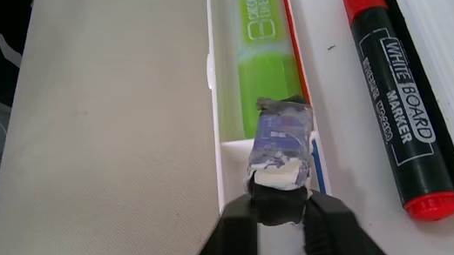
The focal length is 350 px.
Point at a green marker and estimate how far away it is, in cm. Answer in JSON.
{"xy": [267, 67], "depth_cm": 14.7}
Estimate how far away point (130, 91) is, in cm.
17.0
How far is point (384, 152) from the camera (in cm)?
14.4
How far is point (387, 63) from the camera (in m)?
0.14
